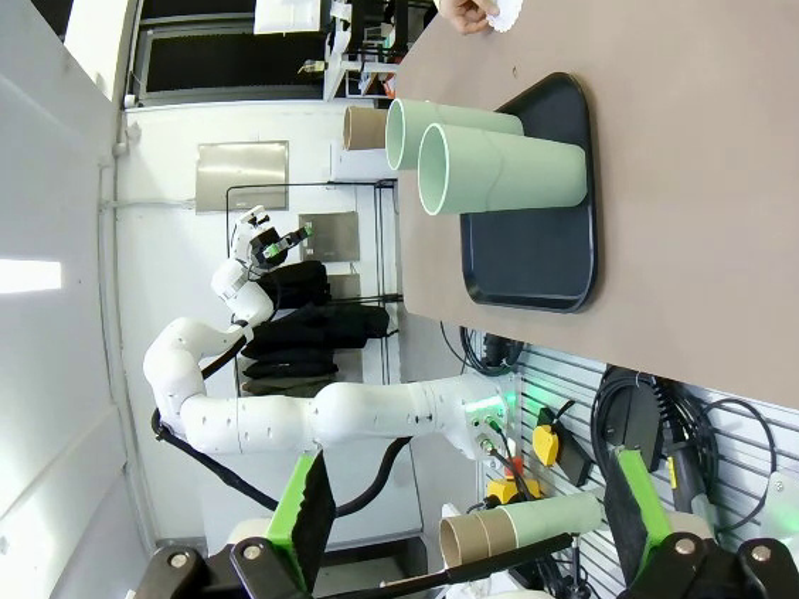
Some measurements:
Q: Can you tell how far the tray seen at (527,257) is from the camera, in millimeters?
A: 634 millimeters
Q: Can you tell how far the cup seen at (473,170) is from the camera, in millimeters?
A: 440 millimeters
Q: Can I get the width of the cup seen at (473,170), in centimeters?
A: 7.4 centimeters
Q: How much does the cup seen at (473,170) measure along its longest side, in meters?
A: 0.169 meters
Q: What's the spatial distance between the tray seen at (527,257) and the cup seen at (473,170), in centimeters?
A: 21.5 centimeters
